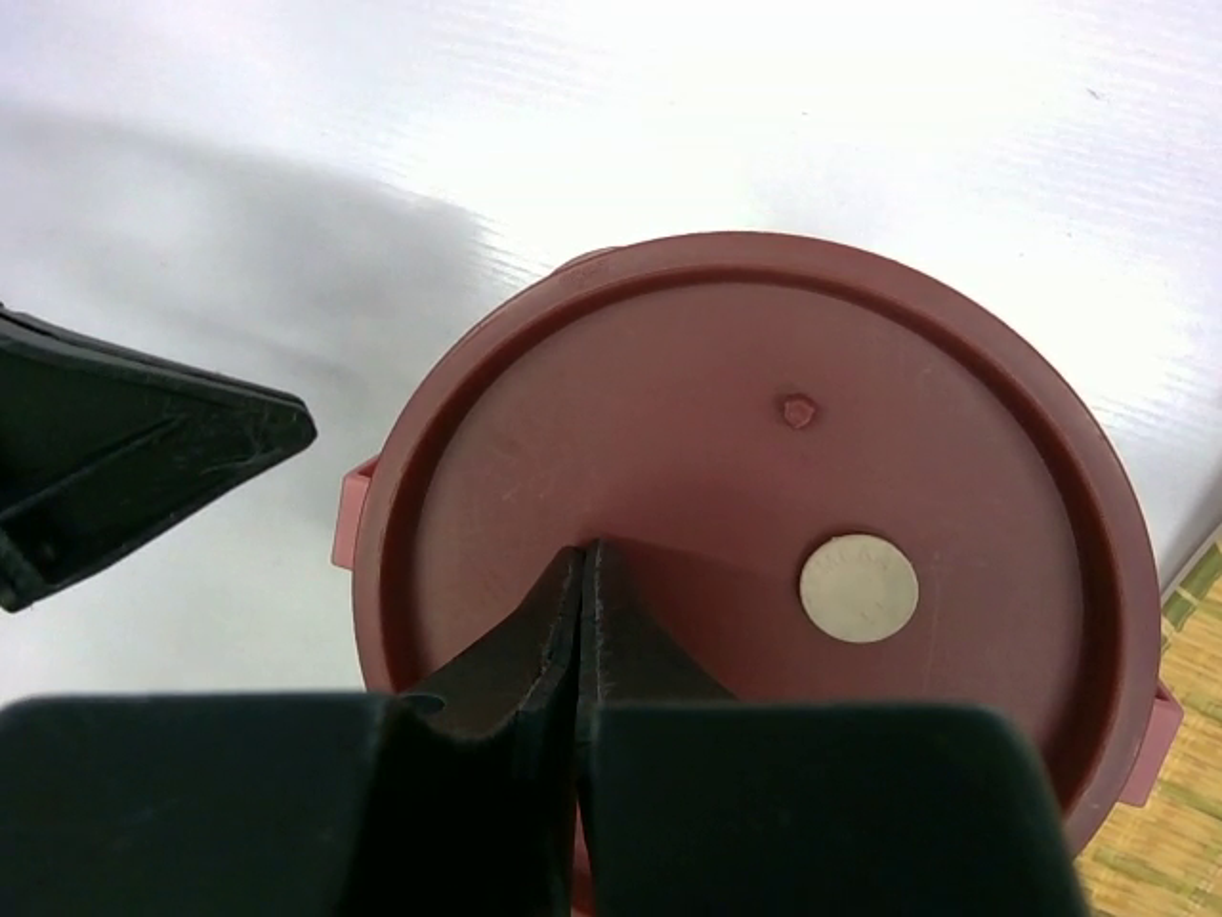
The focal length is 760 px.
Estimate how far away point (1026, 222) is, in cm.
26.0
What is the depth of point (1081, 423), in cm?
11.9
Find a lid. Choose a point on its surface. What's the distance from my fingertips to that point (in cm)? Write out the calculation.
Where the fingertips would meet: pixel (588, 561), depth ~ 14.9 cm
Lid: pixel (728, 402), depth ~ 13.5 cm
Forward = object depth - fingertip depth = 13.5 - 14.9 = -1.4 cm
Right of the fingertips ~ 2.5 cm
Down from the fingertips ~ -3.0 cm
Distance = sqrt(forward**2 + right**2 + down**2) = sqrt((-1.4)**2 + 2.5**2 + (-3.0)**2) = 4.1 cm
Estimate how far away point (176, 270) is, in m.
0.332
